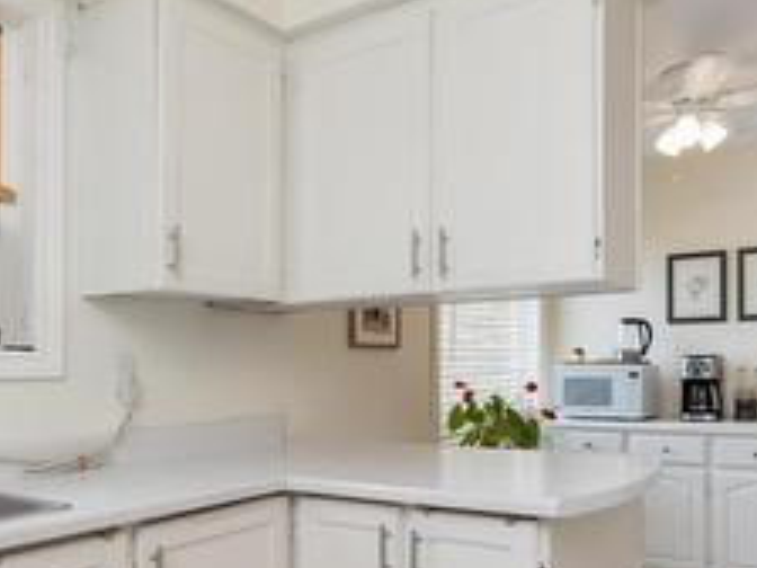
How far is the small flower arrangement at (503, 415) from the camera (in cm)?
269.5
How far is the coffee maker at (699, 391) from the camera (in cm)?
420.3
